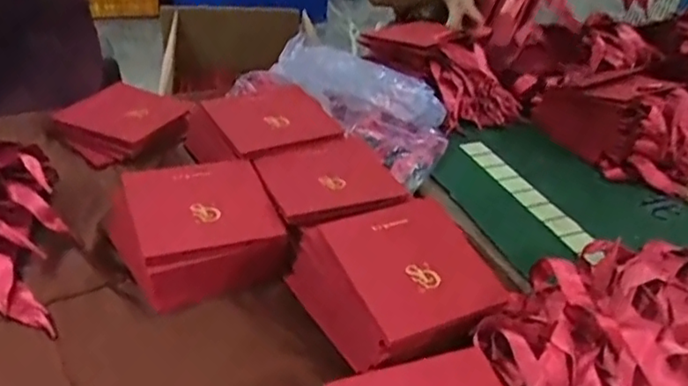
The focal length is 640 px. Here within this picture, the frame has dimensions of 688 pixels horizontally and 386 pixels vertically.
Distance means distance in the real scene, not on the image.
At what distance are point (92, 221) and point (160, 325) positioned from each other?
0.18 metres

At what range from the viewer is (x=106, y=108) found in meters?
0.89

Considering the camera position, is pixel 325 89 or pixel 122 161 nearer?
pixel 122 161

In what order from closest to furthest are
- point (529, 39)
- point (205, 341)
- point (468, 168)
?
point (205, 341)
point (468, 168)
point (529, 39)

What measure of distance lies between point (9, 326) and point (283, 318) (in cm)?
24.5

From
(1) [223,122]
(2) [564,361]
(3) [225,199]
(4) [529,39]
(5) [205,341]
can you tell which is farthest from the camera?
(4) [529,39]

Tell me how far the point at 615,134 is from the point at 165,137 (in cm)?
61.3

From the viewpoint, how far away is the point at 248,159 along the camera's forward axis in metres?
0.74

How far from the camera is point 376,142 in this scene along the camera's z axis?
0.83 meters

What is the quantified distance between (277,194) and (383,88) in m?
0.27

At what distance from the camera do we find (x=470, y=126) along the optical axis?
0.94 m

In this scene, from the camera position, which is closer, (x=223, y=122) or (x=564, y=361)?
(x=564, y=361)

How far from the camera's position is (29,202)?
65.4cm

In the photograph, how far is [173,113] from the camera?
871mm

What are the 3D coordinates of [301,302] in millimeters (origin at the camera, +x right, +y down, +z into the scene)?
(-42, 108, 636)

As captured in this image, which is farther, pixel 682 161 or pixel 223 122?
pixel 682 161

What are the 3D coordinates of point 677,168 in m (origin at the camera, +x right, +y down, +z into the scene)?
(0.466, -0.034, 0.901)

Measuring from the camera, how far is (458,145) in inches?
35.68

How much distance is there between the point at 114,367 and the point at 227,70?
1.20 meters

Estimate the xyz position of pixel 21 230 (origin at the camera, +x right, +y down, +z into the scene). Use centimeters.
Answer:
(-31.3, 3.7, 62.1)

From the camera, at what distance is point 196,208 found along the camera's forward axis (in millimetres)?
658

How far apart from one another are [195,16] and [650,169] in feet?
3.91

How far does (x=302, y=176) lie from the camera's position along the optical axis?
72.0 centimetres
